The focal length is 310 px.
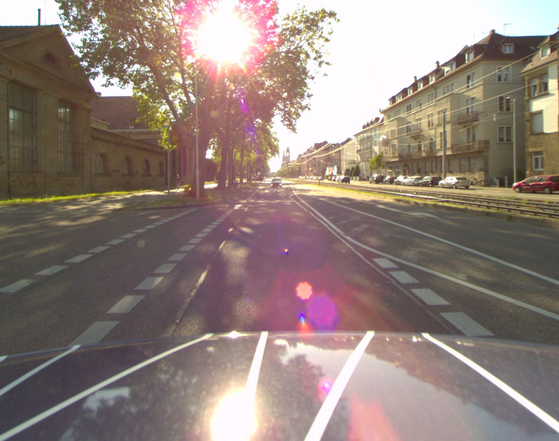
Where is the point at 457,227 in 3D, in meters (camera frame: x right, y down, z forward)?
(4.93, 0.12, 9.07)

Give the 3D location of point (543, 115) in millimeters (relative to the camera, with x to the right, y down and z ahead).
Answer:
(25201, -10132, 30073)

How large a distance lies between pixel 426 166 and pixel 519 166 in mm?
14602

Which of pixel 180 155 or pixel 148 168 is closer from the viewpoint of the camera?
pixel 148 168

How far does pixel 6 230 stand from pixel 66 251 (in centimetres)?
370

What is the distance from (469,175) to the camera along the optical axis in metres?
41.7

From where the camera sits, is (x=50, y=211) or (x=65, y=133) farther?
(x=65, y=133)

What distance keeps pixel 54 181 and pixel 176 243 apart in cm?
1771

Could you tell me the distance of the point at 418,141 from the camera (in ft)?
178

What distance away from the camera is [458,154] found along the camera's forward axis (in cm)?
4349

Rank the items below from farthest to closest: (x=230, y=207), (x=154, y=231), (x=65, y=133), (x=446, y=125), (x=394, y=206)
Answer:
1. (x=446, y=125)
2. (x=65, y=133)
3. (x=230, y=207)
4. (x=394, y=206)
5. (x=154, y=231)

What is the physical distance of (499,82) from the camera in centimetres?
3698

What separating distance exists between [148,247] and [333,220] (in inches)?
243

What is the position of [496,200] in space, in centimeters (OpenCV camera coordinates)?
(1305, -133, 1960)

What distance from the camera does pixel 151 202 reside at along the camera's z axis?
1812 centimetres

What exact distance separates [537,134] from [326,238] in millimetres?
34228

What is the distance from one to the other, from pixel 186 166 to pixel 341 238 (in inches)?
1981

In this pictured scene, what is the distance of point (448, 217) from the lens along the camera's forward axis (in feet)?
36.1

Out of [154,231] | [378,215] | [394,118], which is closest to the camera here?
[154,231]

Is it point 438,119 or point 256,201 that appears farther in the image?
point 438,119

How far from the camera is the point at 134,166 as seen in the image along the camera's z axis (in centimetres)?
3252

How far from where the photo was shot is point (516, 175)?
37012 mm

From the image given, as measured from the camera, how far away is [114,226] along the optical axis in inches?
388
